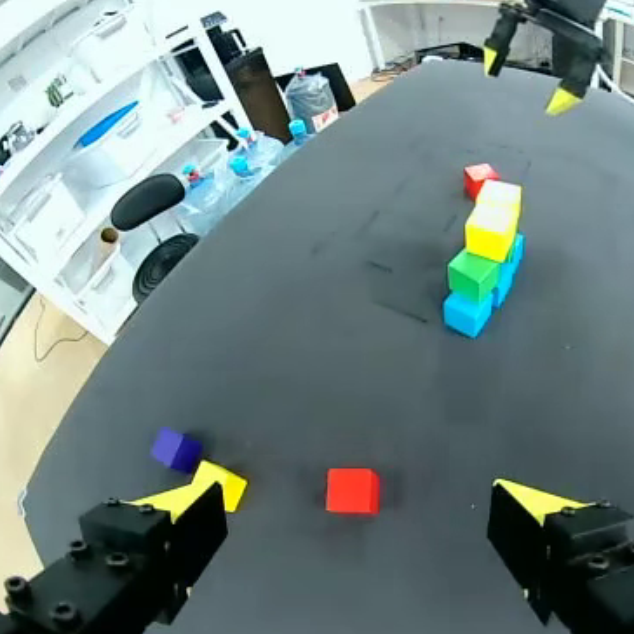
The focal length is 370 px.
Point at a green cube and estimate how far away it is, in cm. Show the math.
Position in the image: (471, 274)
Opposite edges: (447, 267), (493, 285)
Size in the image = sqrt((493 - 447)**2 + (285 - 267)**2) = 49 px
Actual size ~ 3.7 cm
Distance from the camera = focal length * actual size / size in the image = 370 * 3.7 / 49 = 27.9 cm
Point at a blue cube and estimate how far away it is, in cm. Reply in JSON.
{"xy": [467, 316], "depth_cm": 27.9}
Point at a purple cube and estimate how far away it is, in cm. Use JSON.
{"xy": [173, 448], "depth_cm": 27.9}
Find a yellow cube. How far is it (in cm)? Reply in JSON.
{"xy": [490, 225], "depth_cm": 23.8}
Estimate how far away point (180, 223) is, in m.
1.19
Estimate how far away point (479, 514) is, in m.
0.23
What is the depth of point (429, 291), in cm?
33.0
